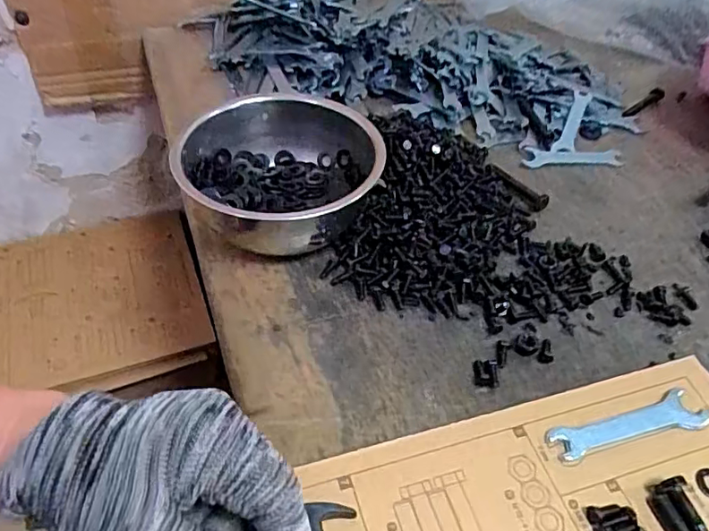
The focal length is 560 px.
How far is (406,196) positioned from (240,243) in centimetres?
15.5

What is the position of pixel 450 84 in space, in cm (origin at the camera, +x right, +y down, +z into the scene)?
(11.7, -21.9, 68.2)

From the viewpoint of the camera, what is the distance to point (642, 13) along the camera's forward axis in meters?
0.803

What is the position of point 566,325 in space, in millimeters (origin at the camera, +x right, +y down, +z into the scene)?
(170, 48, 448)

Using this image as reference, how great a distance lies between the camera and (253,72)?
0.683 meters

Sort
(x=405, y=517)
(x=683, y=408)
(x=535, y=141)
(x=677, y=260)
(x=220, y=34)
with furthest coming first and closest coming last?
(x=220, y=34), (x=535, y=141), (x=677, y=260), (x=683, y=408), (x=405, y=517)

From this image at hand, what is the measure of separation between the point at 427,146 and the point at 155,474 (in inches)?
16.50

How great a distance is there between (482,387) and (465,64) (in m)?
0.449

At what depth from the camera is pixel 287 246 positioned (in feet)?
1.495

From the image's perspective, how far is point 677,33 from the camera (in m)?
0.801

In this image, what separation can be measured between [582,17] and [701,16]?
0.511 feet

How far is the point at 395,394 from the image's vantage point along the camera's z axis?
391 millimetres

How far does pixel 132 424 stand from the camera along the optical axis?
23.1 cm

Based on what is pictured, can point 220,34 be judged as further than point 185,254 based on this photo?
No

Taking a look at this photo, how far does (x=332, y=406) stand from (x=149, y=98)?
58.8cm

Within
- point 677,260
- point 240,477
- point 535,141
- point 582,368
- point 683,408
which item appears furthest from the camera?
point 535,141

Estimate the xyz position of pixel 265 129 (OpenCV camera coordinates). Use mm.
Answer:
(-86, -131, 539)

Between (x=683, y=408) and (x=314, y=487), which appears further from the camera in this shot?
(x=683, y=408)

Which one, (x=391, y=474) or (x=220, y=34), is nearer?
(x=391, y=474)

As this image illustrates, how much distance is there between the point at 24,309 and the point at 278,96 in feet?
1.771

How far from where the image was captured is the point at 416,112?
25.59 inches

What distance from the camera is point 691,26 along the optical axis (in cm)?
77.8

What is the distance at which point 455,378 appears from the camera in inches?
15.92
